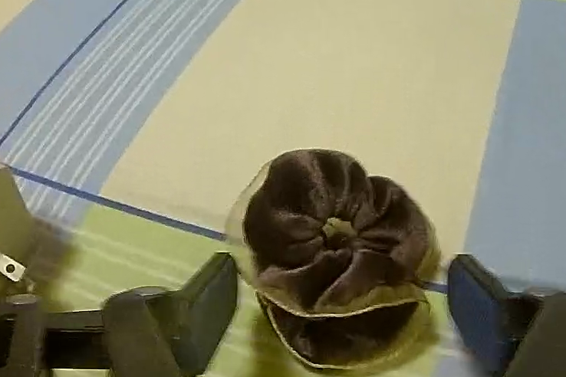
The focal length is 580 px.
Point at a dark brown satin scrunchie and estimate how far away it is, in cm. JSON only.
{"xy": [334, 250], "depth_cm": 15.7}
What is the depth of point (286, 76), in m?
0.26
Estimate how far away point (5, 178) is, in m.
0.17
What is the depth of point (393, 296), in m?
0.15
